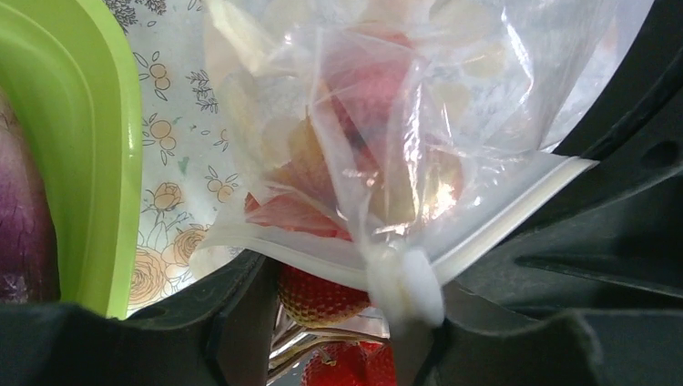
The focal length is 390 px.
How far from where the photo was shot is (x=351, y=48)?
0.171 metres

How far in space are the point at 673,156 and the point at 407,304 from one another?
0.073 m

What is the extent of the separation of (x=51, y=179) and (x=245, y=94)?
0.419 ft

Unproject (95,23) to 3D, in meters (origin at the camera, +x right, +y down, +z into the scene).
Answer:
(-0.102, -0.071, 0.159)

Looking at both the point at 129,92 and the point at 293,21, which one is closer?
the point at 129,92

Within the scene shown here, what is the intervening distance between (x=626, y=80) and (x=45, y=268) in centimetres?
25.8

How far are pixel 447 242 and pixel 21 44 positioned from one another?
0.241 meters

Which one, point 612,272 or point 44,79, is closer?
point 612,272

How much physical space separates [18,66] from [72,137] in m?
0.043

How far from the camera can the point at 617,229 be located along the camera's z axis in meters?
0.112

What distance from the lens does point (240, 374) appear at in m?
0.088

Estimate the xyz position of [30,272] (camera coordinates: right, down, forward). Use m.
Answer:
(-0.155, 0.040, 0.191)

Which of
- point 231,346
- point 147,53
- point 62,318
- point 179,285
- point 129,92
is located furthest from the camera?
point 179,285

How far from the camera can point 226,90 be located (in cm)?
26.5

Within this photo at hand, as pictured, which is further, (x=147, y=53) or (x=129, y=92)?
(x=147, y=53)

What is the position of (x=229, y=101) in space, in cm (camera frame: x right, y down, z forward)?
(-7.7, -6.3, 26.7)

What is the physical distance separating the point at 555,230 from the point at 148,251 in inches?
9.39

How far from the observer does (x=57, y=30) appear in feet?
0.628

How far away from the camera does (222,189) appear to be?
0.276 meters

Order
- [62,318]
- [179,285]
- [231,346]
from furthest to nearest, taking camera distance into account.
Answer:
[179,285], [231,346], [62,318]

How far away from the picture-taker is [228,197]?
279mm

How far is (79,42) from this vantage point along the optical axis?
185 millimetres

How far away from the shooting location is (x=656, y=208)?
107 mm
